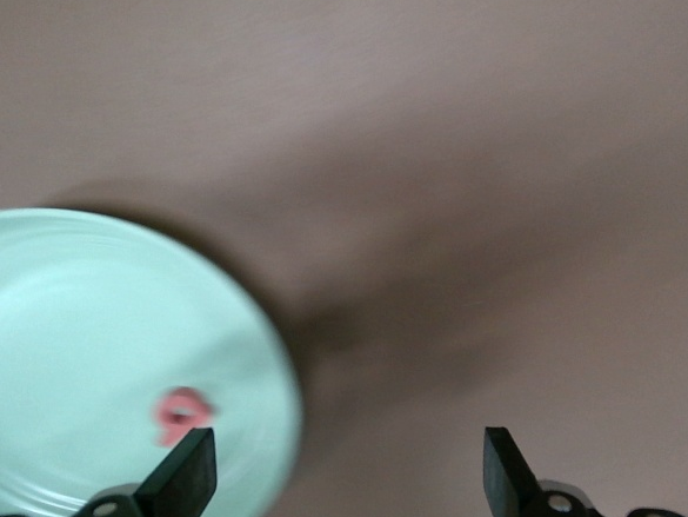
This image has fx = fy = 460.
[request] Is 2.1 inches more than the distance from the fingertips to the green plate at [119, 318]? Return a boolean.
[reply] false
